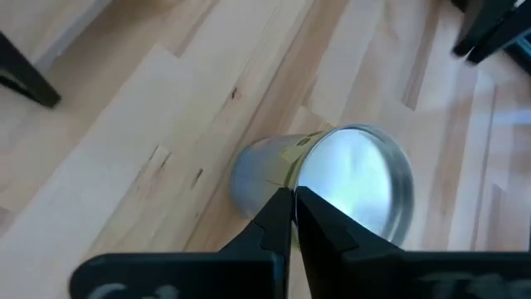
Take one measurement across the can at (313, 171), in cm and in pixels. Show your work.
True span ≈ 12.3 cm
Opposite edges: (238, 158), (412, 190)
Span in the image = sqrt((412 - 238)^2 + (190 - 158)^2) = 177 px
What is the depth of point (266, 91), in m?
0.25
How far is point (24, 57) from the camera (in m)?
0.13
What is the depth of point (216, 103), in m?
0.23
